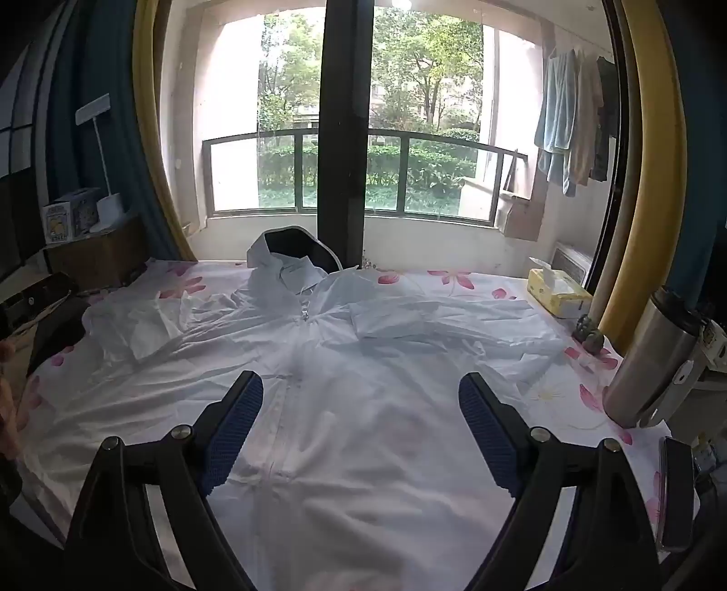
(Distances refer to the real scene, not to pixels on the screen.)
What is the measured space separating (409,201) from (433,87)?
0.884m

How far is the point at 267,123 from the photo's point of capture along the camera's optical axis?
1.614m

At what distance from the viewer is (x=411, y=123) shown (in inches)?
63.66

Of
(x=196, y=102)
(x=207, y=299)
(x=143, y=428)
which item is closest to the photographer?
(x=143, y=428)

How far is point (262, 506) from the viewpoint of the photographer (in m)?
0.169

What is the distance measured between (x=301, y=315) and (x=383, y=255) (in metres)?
1.631

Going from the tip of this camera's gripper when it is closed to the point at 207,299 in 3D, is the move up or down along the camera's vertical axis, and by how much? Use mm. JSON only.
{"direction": "up", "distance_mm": 42}

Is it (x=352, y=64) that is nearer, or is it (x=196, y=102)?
(x=352, y=64)

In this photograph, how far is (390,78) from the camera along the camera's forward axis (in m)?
1.436

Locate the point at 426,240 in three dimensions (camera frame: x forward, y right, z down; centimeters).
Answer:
(194.4, 46.7, -44.3)

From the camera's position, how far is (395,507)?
0.581ft

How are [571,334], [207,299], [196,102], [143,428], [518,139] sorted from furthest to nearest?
[518,139]
[196,102]
[207,299]
[571,334]
[143,428]

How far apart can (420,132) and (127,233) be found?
71.93 inches

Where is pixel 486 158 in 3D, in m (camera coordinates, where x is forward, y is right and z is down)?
(1.738, 0.931, -1.071)

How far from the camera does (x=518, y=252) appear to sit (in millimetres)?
1960

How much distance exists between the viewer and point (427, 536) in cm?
15.2

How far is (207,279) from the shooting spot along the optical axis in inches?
19.88

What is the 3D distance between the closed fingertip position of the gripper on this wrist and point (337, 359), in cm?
21.4

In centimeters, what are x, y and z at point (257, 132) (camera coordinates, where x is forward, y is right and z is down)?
(164.0, -74.7, -121.7)

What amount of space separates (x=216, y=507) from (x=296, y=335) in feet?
0.819

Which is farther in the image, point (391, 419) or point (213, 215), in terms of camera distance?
point (213, 215)

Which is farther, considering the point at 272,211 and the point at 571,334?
the point at 272,211

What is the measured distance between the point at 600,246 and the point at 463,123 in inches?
58.77

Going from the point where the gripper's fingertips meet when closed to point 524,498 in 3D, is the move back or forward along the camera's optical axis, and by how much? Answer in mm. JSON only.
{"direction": "back", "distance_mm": 86}

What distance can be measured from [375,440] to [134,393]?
291 millimetres

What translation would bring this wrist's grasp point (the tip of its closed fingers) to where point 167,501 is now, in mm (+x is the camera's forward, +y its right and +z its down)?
(-88, -46, 10)

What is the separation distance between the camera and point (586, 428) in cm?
21.6
